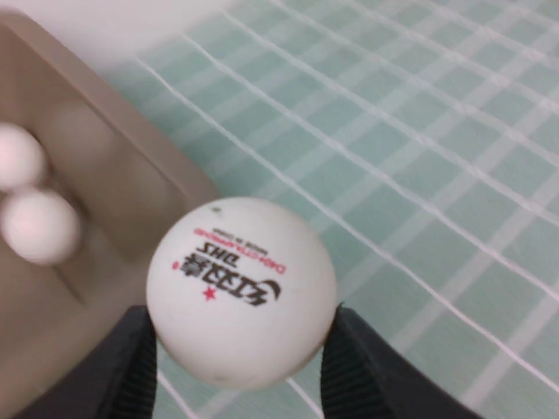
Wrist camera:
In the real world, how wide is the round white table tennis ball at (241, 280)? Roughly 3.8 centimeters
